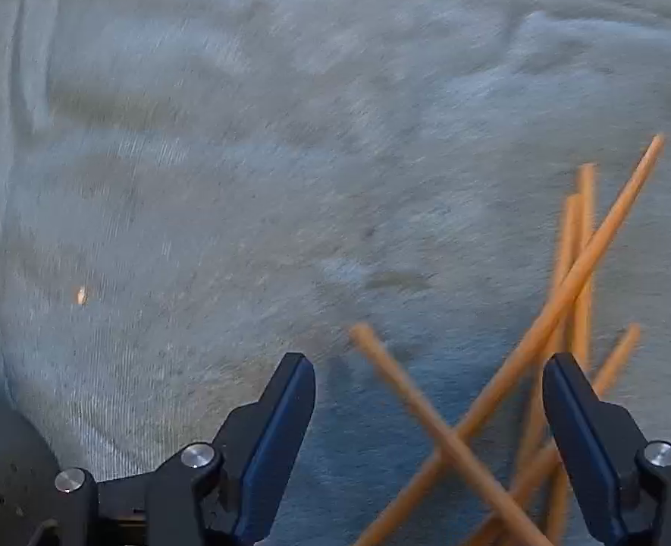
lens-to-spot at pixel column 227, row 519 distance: 6.9cm
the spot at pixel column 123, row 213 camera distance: 17.9cm
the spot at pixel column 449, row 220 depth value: 17.2cm
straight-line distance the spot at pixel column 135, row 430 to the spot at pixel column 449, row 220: 15.0cm
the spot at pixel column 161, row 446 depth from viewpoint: 16.7cm
